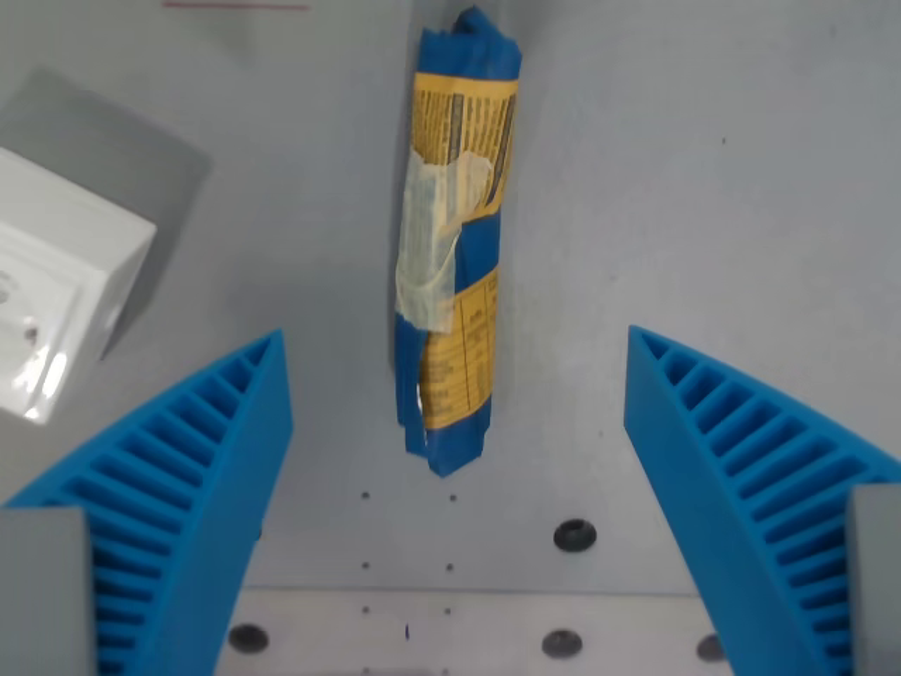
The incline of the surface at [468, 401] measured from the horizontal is 43°.
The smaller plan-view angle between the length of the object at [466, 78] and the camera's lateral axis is 88°.
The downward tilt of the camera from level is 64°.
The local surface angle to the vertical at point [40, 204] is 2°.
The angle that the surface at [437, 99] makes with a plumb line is 40°.
